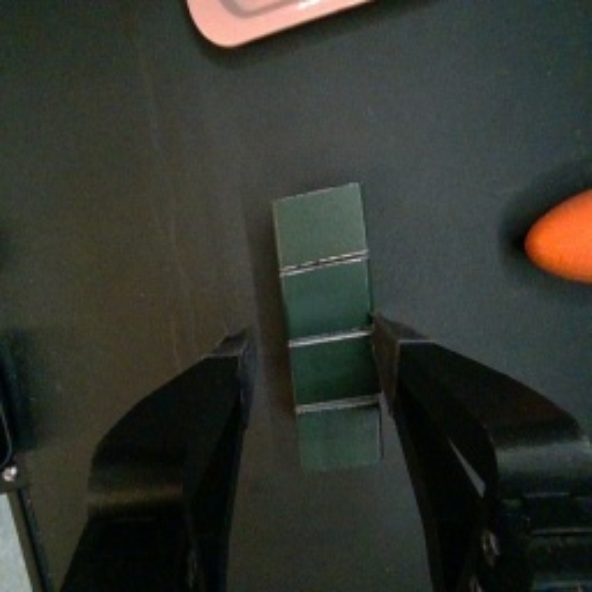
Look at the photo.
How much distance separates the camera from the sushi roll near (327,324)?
Depth: 6 in.

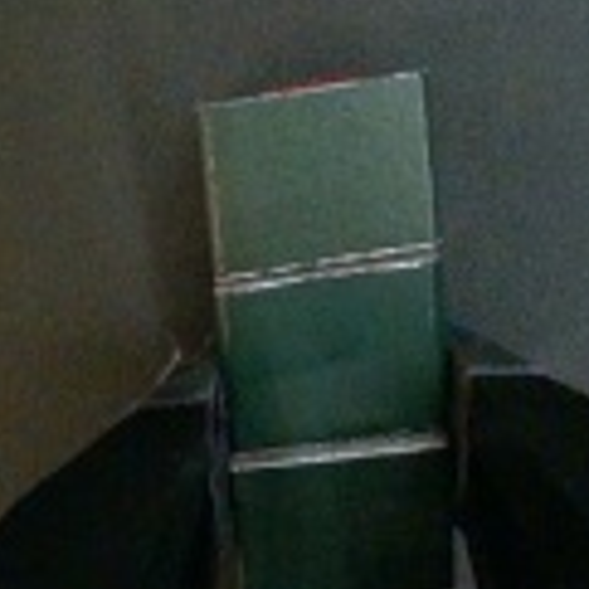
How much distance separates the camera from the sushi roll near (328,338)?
Depth: 5 in.

